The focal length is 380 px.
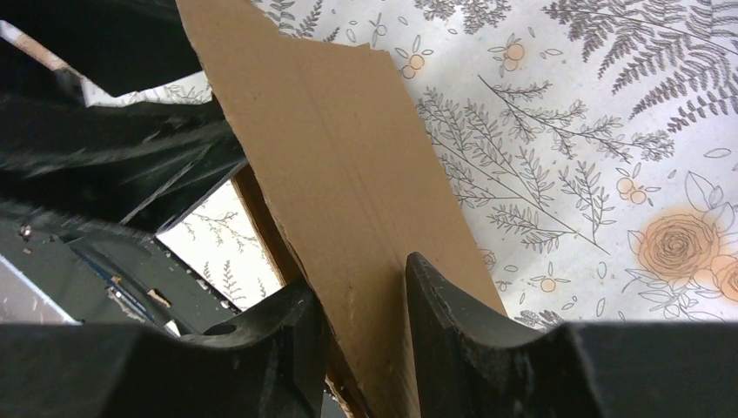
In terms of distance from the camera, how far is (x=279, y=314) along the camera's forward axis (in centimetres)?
8.3

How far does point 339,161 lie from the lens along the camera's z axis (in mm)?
139

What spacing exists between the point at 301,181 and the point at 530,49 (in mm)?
185

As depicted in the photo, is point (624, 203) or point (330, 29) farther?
point (330, 29)

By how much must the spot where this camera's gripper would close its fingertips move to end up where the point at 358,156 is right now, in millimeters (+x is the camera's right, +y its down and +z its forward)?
(-5, -41, 1)

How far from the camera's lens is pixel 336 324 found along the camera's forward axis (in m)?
0.107

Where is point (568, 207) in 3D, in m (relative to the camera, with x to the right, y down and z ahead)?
(0.124, -0.004, 0.237)

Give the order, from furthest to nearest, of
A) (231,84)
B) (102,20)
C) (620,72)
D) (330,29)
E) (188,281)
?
(188,281), (330,29), (620,72), (102,20), (231,84)

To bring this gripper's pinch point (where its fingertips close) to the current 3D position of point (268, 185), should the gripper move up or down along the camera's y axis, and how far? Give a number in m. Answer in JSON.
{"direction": "up", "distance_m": 0.026}

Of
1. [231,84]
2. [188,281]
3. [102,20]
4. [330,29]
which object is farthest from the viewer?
[188,281]

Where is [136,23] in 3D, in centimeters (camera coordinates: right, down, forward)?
(-9.0, -7.2, 14.1)

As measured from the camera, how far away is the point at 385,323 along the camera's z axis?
12.6 centimetres

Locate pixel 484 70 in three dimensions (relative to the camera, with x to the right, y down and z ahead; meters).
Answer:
(0.070, -0.090, 0.235)

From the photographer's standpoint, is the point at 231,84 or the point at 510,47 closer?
the point at 231,84

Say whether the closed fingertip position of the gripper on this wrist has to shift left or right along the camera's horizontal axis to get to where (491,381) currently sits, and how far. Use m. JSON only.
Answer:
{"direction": "right", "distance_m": 0.016}

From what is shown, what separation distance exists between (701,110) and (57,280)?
50.9 cm

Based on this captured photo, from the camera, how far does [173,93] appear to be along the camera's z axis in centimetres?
28.8

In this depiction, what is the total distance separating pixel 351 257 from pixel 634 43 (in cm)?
21.4

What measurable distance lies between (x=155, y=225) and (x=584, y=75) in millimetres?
244

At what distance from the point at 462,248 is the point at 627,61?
0.482 ft

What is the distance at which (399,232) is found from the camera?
0.508 feet

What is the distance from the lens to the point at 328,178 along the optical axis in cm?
13.0

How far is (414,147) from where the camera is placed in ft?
0.673

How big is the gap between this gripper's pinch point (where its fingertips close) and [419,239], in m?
0.029

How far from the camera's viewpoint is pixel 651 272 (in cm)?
23.1

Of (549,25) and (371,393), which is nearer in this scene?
(371,393)

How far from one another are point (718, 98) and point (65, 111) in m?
0.302
